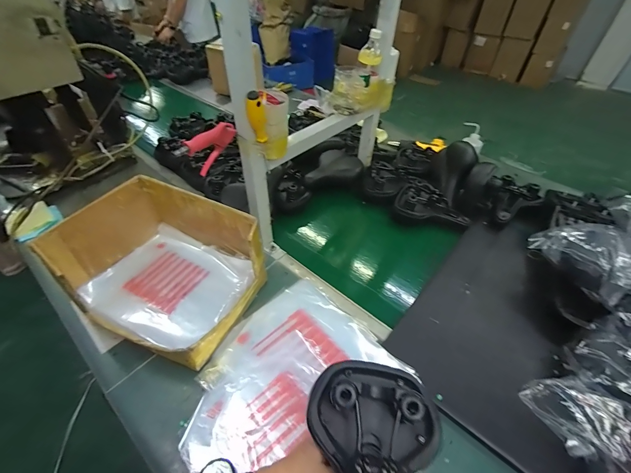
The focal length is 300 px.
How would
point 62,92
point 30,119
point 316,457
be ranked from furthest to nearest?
point 62,92
point 30,119
point 316,457

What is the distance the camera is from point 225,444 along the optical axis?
574mm

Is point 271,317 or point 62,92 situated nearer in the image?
point 271,317

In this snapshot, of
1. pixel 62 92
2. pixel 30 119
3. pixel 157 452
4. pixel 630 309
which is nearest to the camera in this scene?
pixel 157 452

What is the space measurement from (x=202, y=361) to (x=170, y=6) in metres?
2.482

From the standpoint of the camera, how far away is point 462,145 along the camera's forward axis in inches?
41.25

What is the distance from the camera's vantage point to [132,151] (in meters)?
1.212

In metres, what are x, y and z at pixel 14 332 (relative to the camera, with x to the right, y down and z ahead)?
(-1.376, 0.441, 1.363)

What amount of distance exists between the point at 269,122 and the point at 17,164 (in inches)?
41.53

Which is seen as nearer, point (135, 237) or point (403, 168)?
point (135, 237)

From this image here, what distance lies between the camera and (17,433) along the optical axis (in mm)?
1180

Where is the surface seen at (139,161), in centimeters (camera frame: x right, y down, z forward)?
(-73.0, -31.2, 123.8)

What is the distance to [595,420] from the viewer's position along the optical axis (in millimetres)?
514

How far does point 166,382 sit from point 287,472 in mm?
377

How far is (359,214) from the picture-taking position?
1.401 m

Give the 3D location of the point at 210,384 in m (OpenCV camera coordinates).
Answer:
(-0.227, 0.321, 0.649)

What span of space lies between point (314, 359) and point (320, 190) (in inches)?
24.28

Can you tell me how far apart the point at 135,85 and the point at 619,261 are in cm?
200.9

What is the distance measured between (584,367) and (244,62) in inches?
36.57

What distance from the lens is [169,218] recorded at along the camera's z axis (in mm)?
877

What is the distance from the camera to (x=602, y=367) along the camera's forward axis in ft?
1.897

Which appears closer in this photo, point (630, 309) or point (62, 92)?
point (630, 309)

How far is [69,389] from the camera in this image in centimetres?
128.5
